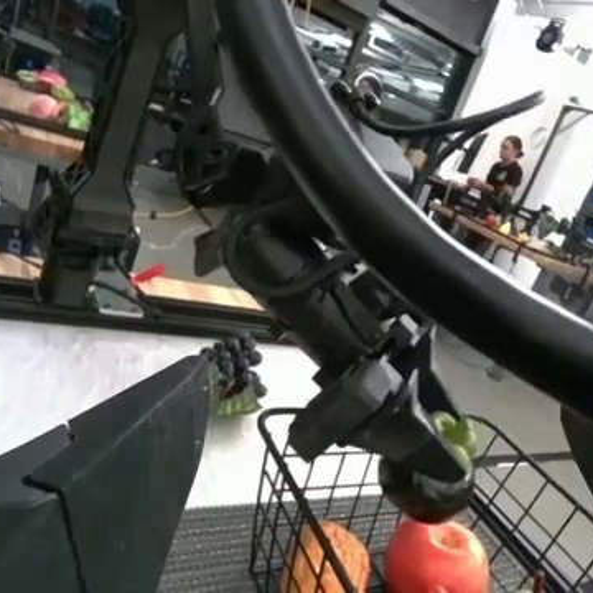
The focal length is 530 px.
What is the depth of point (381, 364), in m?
0.288
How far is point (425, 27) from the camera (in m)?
4.508
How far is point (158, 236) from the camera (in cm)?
346.8
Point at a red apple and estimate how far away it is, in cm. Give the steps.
Location: (435, 552)
Endpoints: (386, 555), (486, 555)
Size in pixels = 486 - 386 = 100 px
Real size ≈ 7.4 cm
Distance from the camera = focal length · real size / size in pixels = 530 · 7.4 / 100 = 39.2 cm
